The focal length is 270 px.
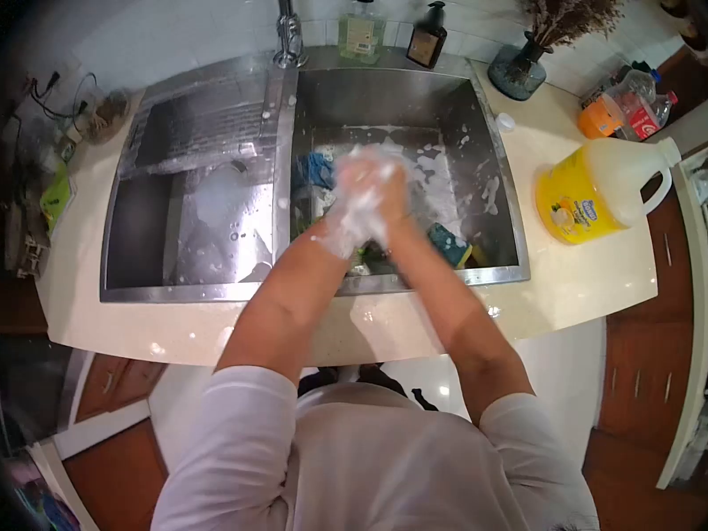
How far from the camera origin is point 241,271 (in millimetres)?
571

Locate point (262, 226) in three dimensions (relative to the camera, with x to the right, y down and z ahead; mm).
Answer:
(-210, -88, 593)

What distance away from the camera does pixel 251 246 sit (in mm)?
583

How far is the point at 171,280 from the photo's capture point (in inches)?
21.84

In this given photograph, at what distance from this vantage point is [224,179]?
599 mm

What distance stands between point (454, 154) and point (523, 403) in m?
0.555

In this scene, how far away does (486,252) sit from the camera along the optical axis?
538mm

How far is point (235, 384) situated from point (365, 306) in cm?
22.9

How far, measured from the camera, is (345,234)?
317 millimetres

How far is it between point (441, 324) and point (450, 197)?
396 mm

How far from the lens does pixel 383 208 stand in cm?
30.9

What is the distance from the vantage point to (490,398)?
26.4 cm

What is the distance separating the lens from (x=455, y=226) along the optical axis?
59.3 cm

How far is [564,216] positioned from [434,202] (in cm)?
30.7

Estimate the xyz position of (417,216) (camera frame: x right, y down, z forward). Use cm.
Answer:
(14.3, -11.1, 59.7)

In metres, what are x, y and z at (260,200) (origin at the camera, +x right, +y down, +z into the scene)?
(-0.219, -0.151, 0.600)
